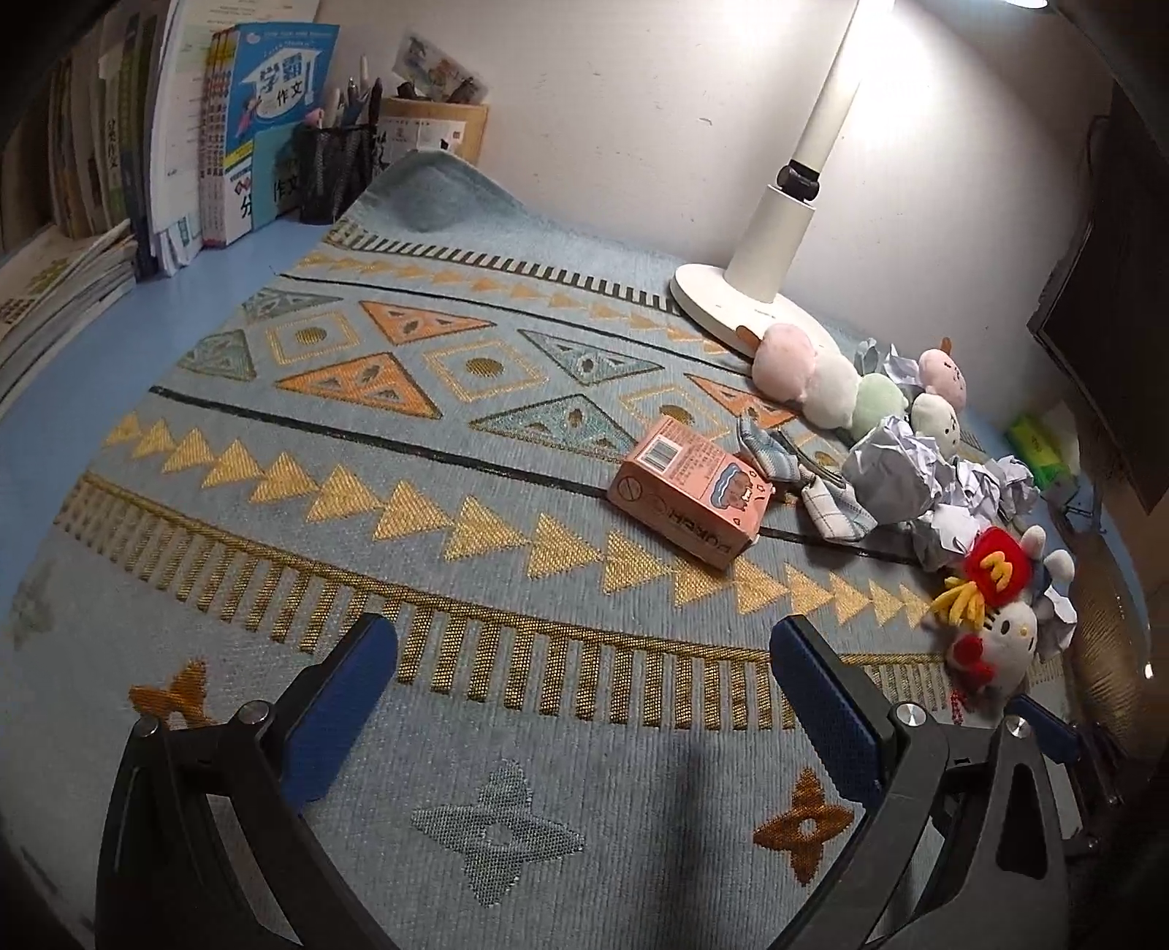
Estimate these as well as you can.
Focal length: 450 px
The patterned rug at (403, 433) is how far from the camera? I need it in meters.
0.171 meters

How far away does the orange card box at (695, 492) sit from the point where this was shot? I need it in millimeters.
160 millimeters

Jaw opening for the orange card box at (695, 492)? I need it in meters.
0.056 meters

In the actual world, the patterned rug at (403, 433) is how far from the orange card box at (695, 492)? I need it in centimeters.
11.6 centimeters

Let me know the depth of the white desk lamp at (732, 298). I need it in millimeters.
324 millimeters

